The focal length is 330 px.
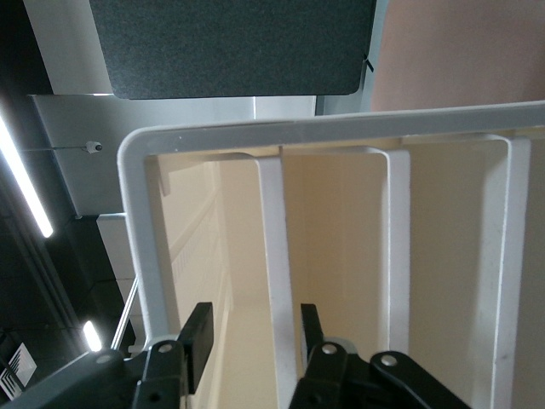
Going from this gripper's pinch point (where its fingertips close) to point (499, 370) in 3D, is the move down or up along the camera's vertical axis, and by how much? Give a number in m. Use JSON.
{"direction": "down", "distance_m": 0.036}

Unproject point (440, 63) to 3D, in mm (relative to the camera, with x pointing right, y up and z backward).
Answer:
(200, 175, -396)

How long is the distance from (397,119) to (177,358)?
0.139 meters

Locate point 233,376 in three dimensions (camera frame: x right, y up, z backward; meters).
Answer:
(-0.046, -0.186, -0.363)

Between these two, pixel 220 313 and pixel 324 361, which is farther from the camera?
pixel 220 313

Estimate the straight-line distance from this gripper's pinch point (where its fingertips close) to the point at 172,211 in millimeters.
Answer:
86

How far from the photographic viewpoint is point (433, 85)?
1.358 feet

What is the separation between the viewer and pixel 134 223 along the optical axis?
15.8cm

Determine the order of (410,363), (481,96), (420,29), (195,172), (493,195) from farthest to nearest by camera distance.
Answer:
(420,29)
(481,96)
(195,172)
(493,195)
(410,363)

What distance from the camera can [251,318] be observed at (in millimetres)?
475

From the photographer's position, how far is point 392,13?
1.676 ft

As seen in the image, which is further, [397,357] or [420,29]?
[420,29]

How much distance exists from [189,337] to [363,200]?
127mm

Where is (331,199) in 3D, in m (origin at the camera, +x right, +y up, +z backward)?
(0.038, 0.006, -0.221)

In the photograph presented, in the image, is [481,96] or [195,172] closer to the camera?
[195,172]

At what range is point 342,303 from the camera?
0.784ft

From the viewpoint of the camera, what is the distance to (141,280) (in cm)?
16.4

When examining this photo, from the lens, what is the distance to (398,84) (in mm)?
508

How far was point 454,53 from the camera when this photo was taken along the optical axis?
1.212ft

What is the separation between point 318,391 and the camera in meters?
0.087

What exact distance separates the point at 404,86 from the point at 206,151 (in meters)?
0.429

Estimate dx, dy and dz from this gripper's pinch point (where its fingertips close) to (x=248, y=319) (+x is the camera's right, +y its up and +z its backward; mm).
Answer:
(-28, -97, -307)

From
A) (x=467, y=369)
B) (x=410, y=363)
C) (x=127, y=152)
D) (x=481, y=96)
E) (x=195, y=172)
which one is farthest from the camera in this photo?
(x=481, y=96)

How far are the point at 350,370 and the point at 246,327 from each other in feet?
1.201

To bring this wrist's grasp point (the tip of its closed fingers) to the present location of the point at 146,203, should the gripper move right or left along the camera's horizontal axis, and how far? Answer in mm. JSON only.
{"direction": "left", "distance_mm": 51}

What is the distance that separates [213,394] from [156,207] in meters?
0.248

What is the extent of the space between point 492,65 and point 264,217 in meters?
0.296
